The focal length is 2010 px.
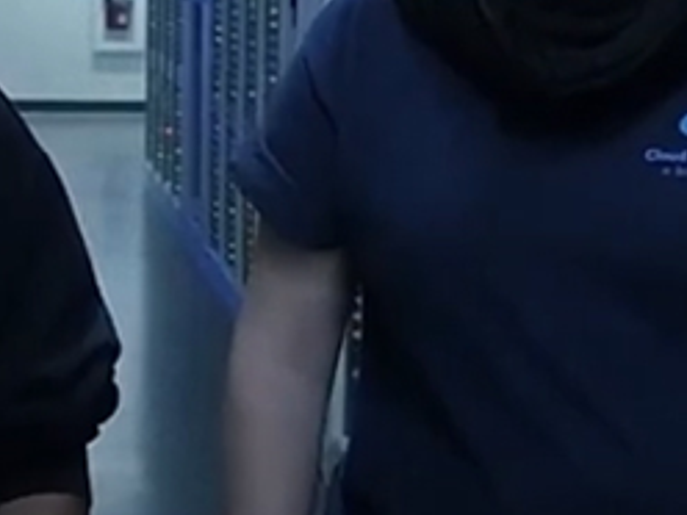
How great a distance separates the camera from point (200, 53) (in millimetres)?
7884

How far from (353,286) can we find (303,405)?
3.9 inches

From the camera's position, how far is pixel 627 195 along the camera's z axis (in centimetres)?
140

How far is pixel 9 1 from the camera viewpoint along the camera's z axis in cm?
1355

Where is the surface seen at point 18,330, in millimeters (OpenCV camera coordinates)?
(-225, 51, 1386)

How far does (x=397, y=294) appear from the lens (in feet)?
4.77

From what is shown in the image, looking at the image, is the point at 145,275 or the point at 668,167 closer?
the point at 668,167

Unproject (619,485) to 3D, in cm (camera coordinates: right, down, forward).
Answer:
(19, 16, 141)

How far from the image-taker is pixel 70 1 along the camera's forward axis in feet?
44.5

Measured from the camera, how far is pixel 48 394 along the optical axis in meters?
1.37

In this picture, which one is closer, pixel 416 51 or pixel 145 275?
pixel 416 51

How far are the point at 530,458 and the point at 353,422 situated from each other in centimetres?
20

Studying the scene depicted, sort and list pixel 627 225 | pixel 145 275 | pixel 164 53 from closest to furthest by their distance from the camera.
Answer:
pixel 627 225
pixel 145 275
pixel 164 53

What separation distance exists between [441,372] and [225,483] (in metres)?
0.24

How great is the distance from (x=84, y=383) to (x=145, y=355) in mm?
4918

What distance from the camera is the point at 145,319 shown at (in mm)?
6811

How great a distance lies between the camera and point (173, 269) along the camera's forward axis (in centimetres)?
773

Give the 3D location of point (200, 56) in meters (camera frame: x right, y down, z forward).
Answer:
(-0.56, -0.79, 7.89)

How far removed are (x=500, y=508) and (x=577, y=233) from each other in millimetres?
201

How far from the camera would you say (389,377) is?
151 centimetres

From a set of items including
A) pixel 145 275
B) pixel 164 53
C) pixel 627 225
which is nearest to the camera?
pixel 627 225

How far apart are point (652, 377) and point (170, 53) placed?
7.87 meters

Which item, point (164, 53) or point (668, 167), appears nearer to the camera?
point (668, 167)
